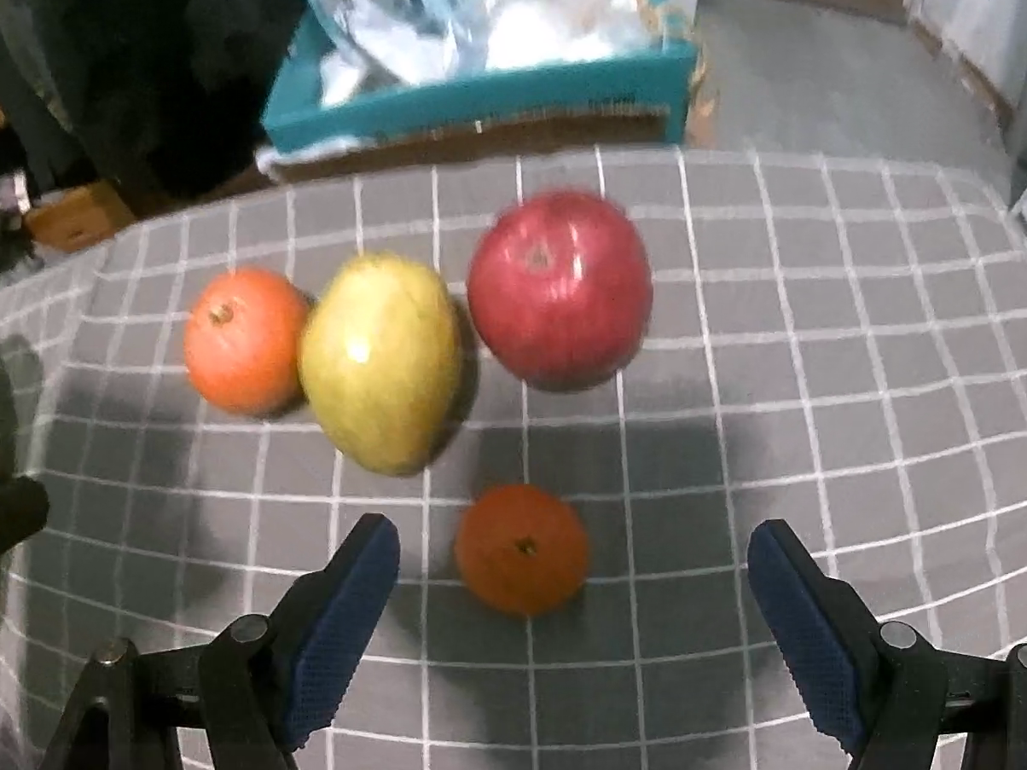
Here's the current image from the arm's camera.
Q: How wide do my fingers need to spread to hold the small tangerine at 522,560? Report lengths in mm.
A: Just about 45 millimetres.
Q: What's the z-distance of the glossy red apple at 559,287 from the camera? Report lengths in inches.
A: Somewhere near 6.8 inches.
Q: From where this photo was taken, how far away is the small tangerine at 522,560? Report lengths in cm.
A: The small tangerine at 522,560 sits about 15.5 centimetres away.
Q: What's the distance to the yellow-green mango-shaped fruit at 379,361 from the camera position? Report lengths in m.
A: It's roughly 0.165 metres from the lens.
